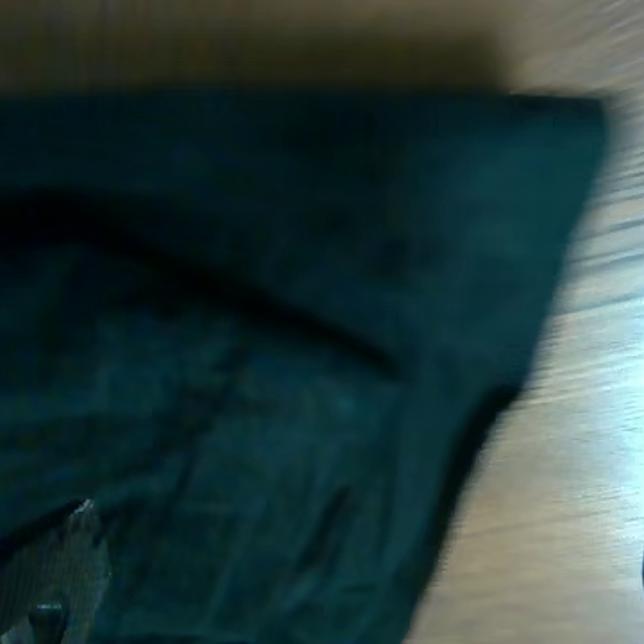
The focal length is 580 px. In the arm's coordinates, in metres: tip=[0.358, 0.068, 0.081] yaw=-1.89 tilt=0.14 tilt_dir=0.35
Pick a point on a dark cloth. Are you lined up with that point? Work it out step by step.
Dark cloth: at (167, 322)
Going straight down, the gripper lands at: (403, 338)
Error right in the picture ~ -0.077 m
Error up in the picture ~ 0.002 m
Picture right, in the arm's axes = (cos(yaw), sin(yaw)) = (cos(-1.89), sin(-1.89)) = (-0.314, -0.949)
Picture up, in the arm's axes = (-sin(yaw), cos(yaw)) = (0.949, -0.314)
Move = error right * picture right + error up * picture up = -0.077 * (-0.314, -0.949) + 0.002 * (0.949, -0.314) = (0.026, 0.072) m
Goal = tip + move = (0.358, 0.068) + (0.026, 0.072) = (0.384, 0.140) m
Length of the move = sqrt(0.026**2 + 0.072**2) = 0.077 m
Lined up (within 0.02 m)? 0.077 >= 0.02, so no
